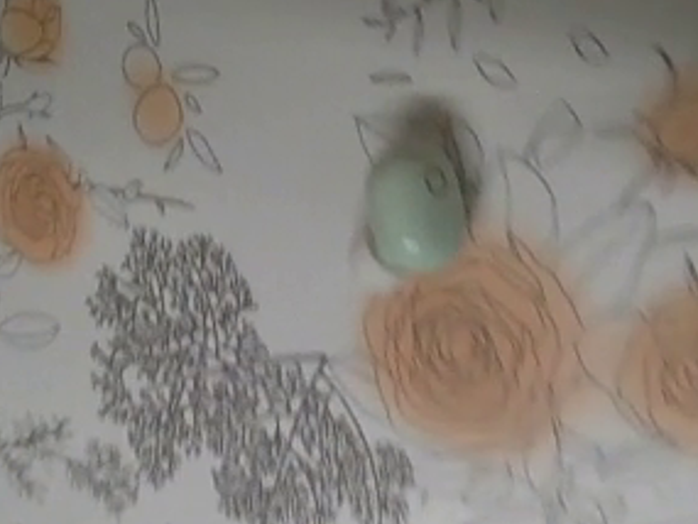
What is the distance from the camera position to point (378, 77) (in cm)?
17.0

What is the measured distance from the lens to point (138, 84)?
19.6 cm

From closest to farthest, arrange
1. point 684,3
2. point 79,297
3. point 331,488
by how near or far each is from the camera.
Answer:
point 684,3 < point 331,488 < point 79,297

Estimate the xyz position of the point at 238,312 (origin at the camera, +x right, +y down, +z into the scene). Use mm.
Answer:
(-22, 10, 194)

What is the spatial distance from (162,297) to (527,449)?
83mm

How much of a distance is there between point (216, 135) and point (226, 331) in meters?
0.04

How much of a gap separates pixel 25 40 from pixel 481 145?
4.22 inches

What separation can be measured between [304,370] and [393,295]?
26 mm

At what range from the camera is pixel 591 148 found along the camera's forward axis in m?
0.15

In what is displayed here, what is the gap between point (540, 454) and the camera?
0.548 feet

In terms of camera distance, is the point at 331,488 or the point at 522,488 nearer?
the point at 522,488

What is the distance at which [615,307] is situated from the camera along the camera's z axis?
156 mm

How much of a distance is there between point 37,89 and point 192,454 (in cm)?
8.7

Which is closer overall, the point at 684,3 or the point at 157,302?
the point at 684,3

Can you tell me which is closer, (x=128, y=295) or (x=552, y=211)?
(x=552, y=211)

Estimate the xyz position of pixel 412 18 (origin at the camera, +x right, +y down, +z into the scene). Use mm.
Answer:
(11, -41, 165)

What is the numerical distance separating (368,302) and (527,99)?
47 mm

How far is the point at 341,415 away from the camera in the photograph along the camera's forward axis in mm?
186

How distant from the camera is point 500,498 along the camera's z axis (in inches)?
6.78

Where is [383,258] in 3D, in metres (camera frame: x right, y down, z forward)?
(0.006, 0.000, 0.163)

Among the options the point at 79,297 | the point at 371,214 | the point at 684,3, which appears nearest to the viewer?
the point at 684,3

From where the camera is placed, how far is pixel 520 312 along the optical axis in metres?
0.16

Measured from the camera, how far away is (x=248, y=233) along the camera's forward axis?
189 mm
